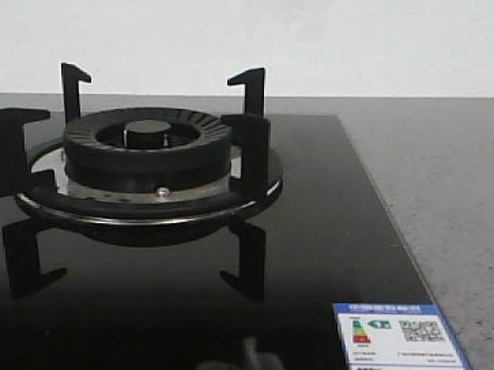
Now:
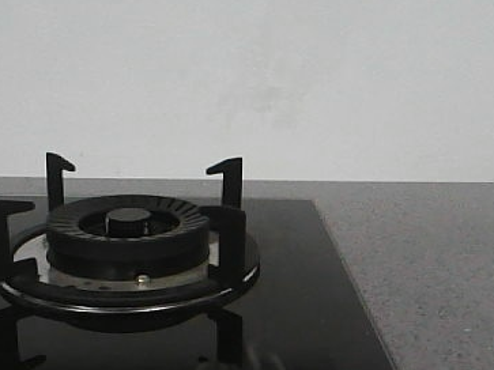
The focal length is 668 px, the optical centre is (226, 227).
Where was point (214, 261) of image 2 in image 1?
[236, 174]
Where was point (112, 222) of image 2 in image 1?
[130, 134]
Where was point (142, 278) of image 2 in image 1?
[162, 190]
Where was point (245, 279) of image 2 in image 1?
[269, 192]
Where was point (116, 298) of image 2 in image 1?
[136, 210]
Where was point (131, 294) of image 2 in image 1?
[151, 206]
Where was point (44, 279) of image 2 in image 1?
[63, 191]
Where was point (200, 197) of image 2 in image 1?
[221, 112]
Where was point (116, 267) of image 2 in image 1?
[135, 179]
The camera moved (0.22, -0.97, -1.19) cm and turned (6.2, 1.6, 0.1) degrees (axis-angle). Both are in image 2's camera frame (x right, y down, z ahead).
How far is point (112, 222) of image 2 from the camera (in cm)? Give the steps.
In image 1: (130, 134)
Lens distortion: small
With the camera's turn undone = (130, 134) rotated by (-6.2, -1.6, -0.1) degrees = (112, 207)
Shift in y = 207 - 222 = -15 px
Pixels from centre = 207 - 227 = -20 px
Depth = (focal length * move down - pixels from centre * move ahead) / shift = (668 * (-0.97) - (-20) * (-1.19)) / (-15) = (-647.96 - 23.8) / (-15) = -671.76 / (-15) = 44.8 cm
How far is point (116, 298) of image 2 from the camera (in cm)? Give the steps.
In image 1: (136, 210)
Lens distortion: small
With the camera's turn undone = (136, 210) rotated by (-6.2, -1.6, -0.1) degrees = (117, 283)
Shift in y = 283 - 298 = -15 px
Pixels from centre = 283 - 227 = 56 px
Depth = (focal length * move down - pixels from centre * move ahead) / shift = (668 * (-0.97) - 56 * (-1.19)) / (-15) = (-647.96 - (-66.64)) / (-15) = -581.32 / (-15) = 38.8 cm
